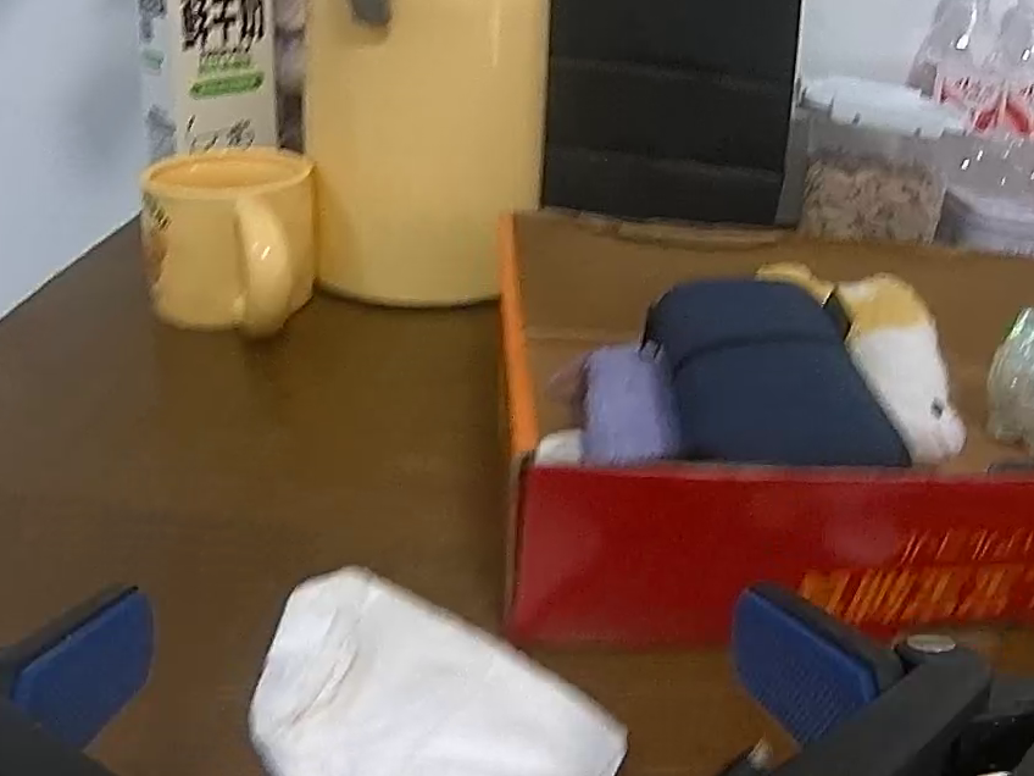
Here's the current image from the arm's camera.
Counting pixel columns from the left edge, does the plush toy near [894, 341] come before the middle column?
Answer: no
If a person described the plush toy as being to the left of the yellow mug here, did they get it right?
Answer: no
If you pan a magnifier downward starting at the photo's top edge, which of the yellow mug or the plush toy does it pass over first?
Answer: the yellow mug
